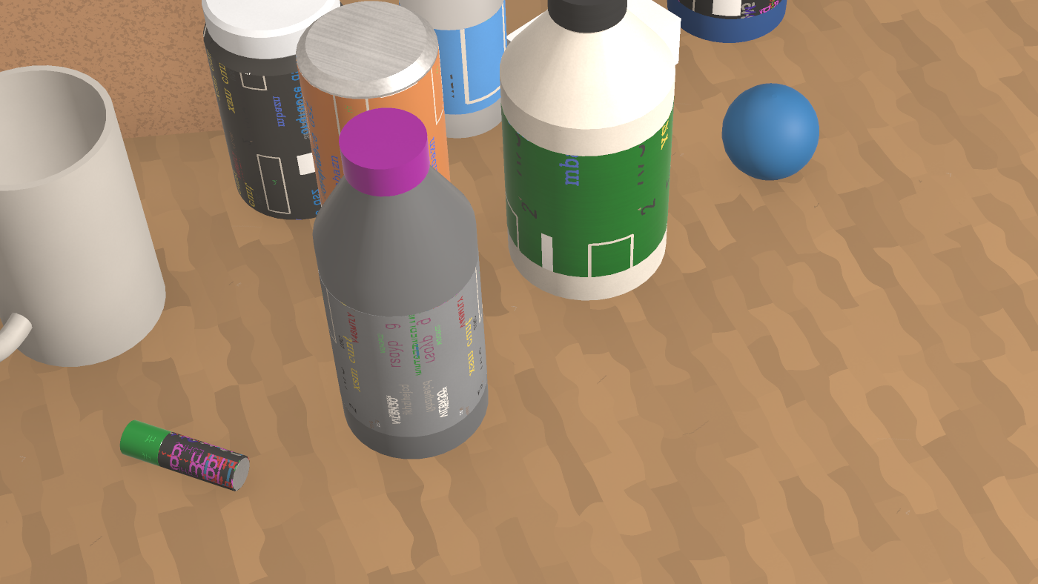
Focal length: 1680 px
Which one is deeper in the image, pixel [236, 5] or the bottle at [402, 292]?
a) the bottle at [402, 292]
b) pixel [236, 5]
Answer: b
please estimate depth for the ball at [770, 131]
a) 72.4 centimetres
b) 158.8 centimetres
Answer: a
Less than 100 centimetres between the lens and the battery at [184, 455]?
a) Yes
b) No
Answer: a
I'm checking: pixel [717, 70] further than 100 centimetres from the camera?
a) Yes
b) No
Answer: b
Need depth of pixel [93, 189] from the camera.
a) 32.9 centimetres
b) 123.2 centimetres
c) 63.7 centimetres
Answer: c
